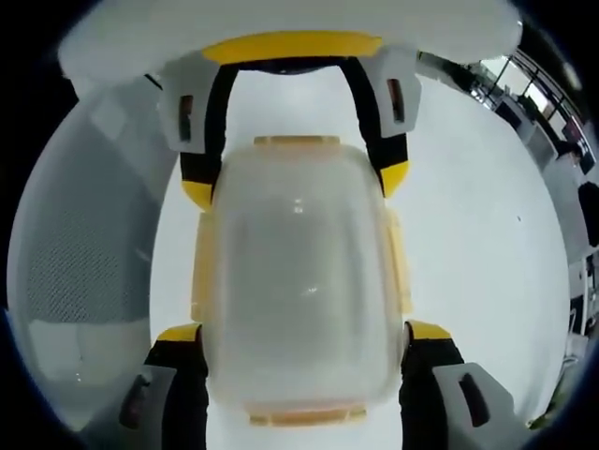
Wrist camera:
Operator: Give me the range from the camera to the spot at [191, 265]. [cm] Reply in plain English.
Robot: The distance between the lens and the spot at [191, 265] is 16.8 centimeters.
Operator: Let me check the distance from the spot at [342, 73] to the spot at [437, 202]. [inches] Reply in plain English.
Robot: The spot at [342, 73] and the spot at [437, 202] sit about 13.0 inches from each other.
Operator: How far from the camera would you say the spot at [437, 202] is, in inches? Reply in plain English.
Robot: From where the picture was taken, the spot at [437, 202] is about 8.1 inches away.
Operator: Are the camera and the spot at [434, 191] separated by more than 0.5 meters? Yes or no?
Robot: No
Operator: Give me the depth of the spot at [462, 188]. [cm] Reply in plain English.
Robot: The distance from the camera to the spot at [462, 188] is 21.9 centimeters.
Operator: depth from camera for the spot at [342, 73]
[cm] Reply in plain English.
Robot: From the viewpoint of this photo, the spot at [342, 73] is 31.7 centimeters away.
